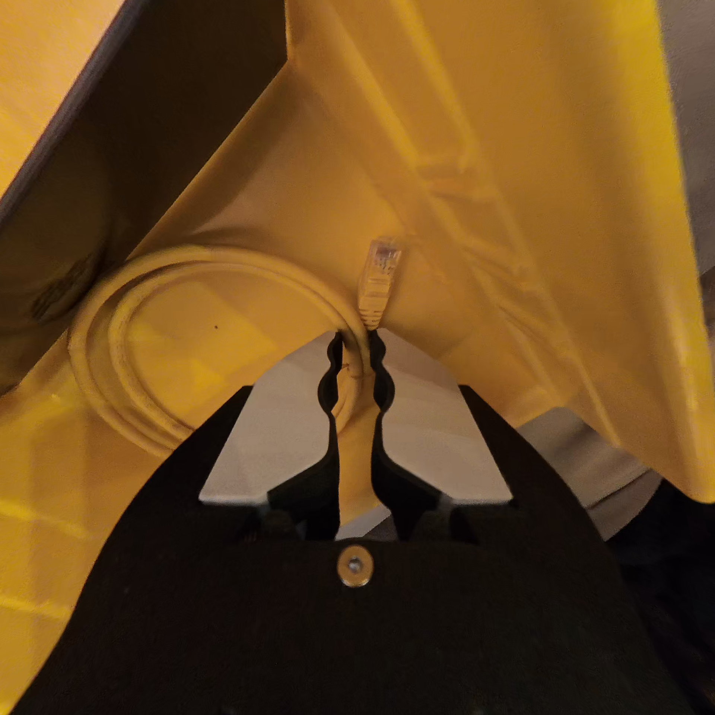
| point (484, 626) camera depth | 0.043 m |
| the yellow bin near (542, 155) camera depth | 0.042 m |
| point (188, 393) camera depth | 0.157 m |
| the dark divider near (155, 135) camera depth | 0.074 m |
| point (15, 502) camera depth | 0.122 m |
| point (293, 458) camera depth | 0.071 m |
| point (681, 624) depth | 0.254 m |
